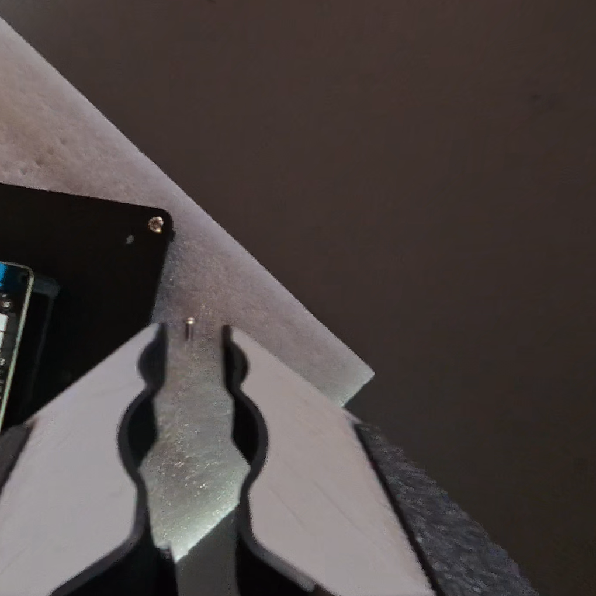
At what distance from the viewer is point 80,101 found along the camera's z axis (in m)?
0.180

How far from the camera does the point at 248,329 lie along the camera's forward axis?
0.157 m

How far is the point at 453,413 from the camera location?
151mm

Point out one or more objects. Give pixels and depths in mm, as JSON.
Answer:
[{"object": "tiny screw", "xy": [189, 328], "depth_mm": 158}, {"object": "black plate", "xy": [90, 239], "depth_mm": 157}]

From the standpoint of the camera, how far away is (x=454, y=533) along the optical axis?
0.243 feet

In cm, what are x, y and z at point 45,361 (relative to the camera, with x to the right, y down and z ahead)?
(-8.9, 2.3, 15.0)

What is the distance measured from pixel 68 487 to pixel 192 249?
0.106m

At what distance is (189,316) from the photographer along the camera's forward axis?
159 millimetres

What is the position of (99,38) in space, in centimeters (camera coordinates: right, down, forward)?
(-7.9, -9.7, 18.7)

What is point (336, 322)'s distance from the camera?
0.521 ft

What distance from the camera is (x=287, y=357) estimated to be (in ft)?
0.507

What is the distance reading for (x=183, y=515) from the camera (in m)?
0.144
